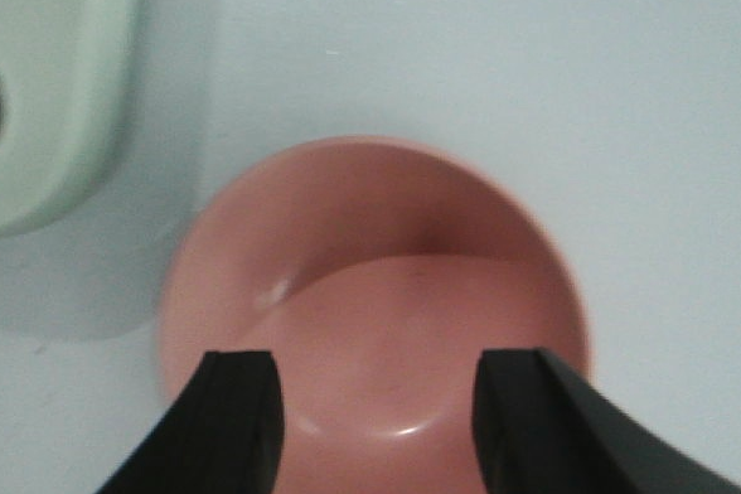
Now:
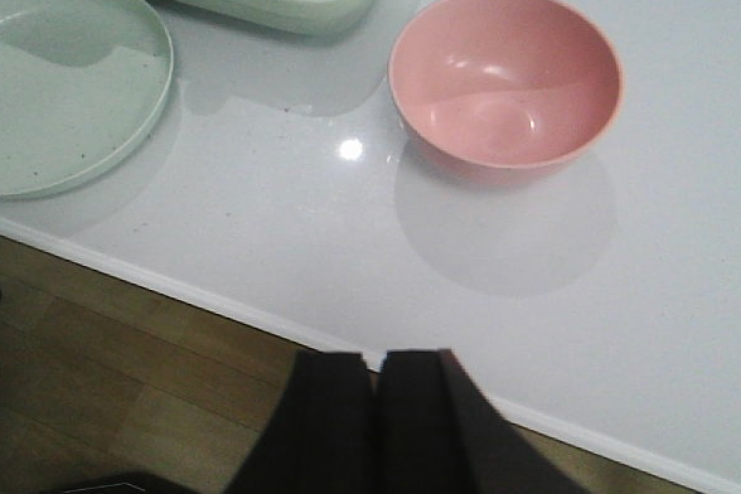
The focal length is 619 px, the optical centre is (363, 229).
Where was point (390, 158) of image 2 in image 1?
hidden
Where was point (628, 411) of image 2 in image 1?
out of view
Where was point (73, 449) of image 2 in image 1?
hidden
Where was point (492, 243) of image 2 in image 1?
out of view
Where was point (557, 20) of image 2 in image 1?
[452, 184]
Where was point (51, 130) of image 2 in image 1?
out of view
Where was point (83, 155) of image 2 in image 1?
out of view
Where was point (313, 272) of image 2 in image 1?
out of view
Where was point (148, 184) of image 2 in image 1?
out of view
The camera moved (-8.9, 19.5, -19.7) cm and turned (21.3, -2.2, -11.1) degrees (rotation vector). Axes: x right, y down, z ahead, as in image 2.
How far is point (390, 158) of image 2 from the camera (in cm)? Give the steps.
In image 1: hidden, so can't triangulate
Estimated depth ≈ 40.6 cm
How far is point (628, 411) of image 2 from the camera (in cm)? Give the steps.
In image 1: out of view, so can't triangulate
Estimated depth ≈ 32.9 cm
